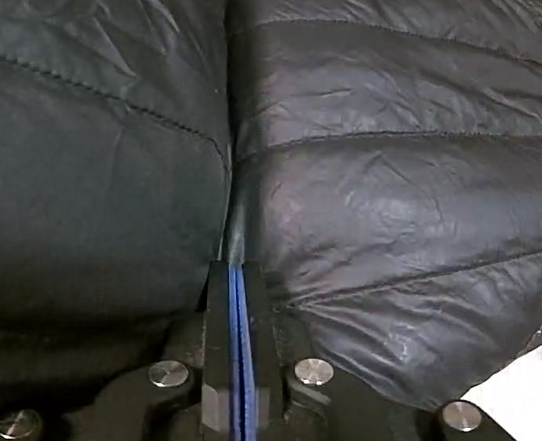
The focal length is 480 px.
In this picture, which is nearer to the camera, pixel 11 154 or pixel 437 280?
pixel 11 154

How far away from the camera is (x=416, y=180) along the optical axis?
131 millimetres

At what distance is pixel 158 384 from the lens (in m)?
0.079

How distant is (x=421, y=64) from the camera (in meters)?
0.150

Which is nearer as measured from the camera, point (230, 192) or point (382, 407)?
point (382, 407)

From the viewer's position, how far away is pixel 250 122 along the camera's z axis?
13.4cm

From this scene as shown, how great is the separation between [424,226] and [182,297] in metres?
0.067

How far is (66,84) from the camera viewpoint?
0.264 ft

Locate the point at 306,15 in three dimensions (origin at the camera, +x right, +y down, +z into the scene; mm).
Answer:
(13, -67, 150)

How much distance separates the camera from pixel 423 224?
12.8 centimetres

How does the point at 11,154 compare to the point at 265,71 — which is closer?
the point at 11,154

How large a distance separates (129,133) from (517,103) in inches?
5.50

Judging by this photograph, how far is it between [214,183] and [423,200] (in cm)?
5.7

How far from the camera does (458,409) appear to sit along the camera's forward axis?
0.074 meters

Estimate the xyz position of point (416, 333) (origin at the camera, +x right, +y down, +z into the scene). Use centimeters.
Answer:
(3.8, 3.0, 12.1)

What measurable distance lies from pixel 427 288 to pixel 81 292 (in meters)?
0.087

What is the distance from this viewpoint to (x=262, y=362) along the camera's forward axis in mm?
87

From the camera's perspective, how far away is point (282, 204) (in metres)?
0.125

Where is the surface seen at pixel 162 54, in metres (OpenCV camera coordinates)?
(-0.025, -0.038, 0.105)

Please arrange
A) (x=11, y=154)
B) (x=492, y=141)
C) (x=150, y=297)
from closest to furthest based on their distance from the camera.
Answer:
(x=11, y=154), (x=150, y=297), (x=492, y=141)

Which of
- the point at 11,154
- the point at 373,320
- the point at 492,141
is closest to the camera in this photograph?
the point at 11,154

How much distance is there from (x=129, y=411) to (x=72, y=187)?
0.040m

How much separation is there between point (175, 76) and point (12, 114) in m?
0.045
